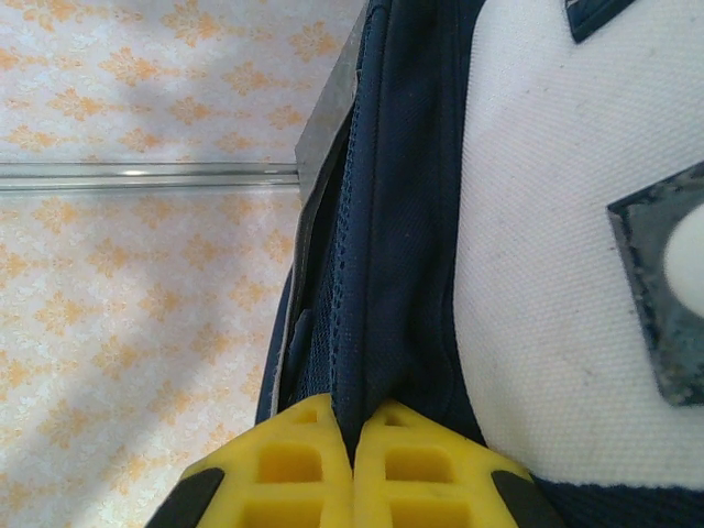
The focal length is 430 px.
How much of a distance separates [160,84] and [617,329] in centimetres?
54.2

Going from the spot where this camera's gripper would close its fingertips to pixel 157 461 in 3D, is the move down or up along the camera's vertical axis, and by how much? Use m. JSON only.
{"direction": "down", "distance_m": 0.228}

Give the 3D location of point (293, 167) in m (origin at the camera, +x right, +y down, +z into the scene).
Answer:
(-0.108, -0.157, 0.730)

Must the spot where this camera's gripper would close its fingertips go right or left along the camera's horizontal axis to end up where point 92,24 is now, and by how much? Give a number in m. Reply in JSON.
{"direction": "left", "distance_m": 0.246}

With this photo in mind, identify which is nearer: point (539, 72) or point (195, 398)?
point (539, 72)

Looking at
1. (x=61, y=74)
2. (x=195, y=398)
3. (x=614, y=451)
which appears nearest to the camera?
(x=614, y=451)

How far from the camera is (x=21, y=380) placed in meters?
0.53

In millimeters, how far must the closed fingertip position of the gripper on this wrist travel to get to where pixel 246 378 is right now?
577

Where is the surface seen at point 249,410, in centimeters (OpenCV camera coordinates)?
(-15.5, 21.7, 61.8)

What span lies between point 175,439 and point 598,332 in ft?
2.05

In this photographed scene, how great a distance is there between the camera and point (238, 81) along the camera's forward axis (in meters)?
0.51

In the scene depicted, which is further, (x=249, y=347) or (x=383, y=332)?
(x=249, y=347)

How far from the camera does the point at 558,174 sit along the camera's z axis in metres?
0.07

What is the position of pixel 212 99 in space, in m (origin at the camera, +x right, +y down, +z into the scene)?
(-0.179, -0.200, 0.532)

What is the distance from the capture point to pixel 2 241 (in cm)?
56.3

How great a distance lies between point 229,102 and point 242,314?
0.30 metres

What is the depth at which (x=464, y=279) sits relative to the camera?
0.09m

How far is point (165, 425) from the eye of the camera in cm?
57.4

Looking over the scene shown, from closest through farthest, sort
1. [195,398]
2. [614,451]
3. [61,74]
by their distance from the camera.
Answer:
[614,451] → [61,74] → [195,398]

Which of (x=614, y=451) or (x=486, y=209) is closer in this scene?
(x=614, y=451)

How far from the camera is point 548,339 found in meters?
0.07

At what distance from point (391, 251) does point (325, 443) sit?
40 millimetres

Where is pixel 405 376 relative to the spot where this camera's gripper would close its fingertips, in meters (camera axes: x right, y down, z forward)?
(0.010, -0.012, -0.006)

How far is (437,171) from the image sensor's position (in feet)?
0.33

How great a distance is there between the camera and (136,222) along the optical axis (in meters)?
0.63

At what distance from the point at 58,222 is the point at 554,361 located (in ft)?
2.27

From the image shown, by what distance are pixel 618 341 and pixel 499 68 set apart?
58 mm
